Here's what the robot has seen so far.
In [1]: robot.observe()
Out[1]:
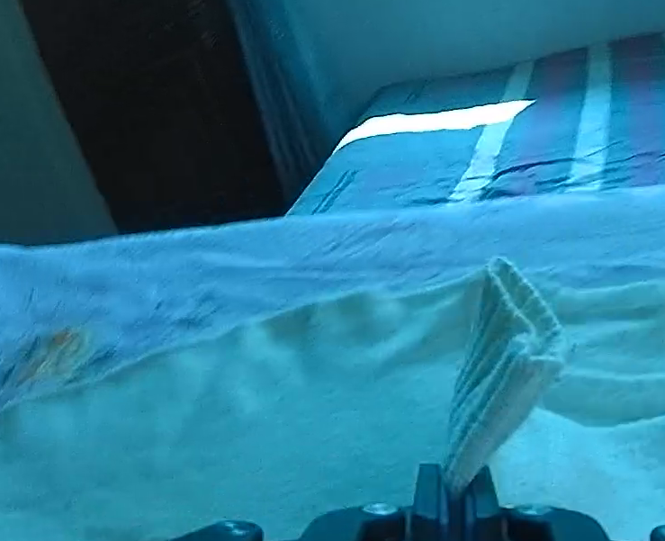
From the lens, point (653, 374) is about 24cm away.
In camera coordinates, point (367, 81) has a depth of 192cm.
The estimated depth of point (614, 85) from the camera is 135cm.
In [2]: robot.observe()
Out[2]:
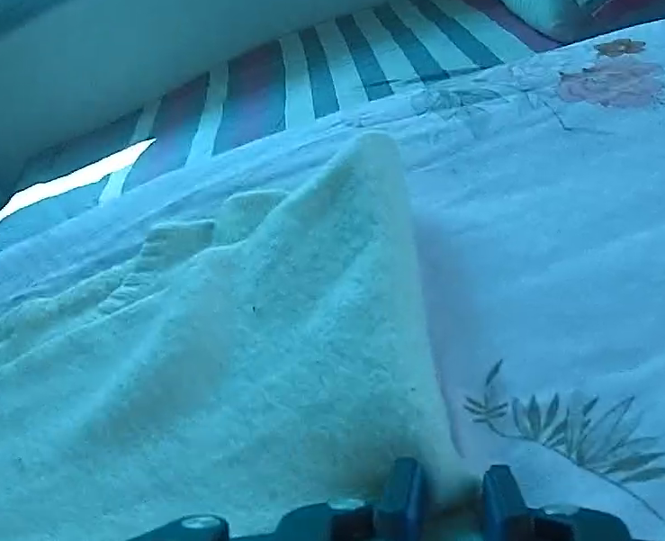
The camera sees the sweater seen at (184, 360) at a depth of 20cm.
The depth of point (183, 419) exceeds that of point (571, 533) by 10cm.
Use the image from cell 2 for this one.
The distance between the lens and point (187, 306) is 22cm.
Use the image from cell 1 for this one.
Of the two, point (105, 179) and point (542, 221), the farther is point (105, 179).
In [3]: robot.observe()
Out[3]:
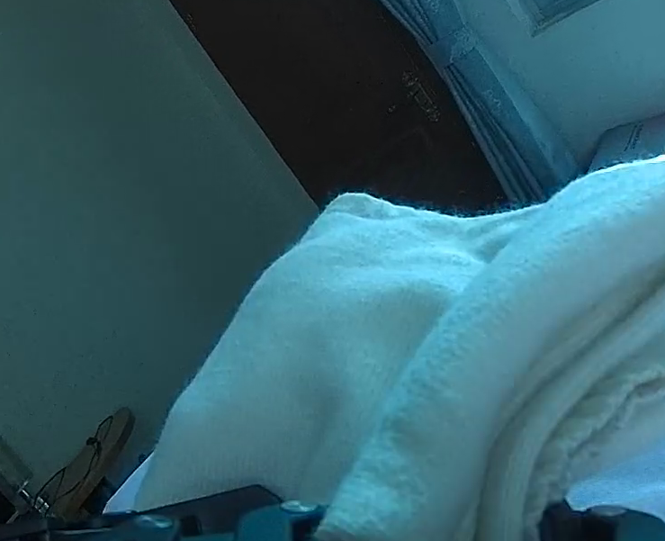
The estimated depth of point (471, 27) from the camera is 194cm.
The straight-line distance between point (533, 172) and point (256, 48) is 119cm.
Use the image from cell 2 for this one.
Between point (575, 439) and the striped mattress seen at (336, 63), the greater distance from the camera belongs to the striped mattress seen at (336, 63).
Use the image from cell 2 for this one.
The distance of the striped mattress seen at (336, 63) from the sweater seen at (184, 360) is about 137cm.
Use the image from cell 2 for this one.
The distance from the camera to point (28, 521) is 18cm.
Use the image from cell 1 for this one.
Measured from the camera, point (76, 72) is 227cm away.
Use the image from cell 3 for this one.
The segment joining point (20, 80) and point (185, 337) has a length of 114cm.
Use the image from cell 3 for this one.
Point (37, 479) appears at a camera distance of 192cm.
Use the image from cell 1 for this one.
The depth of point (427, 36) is 180cm.
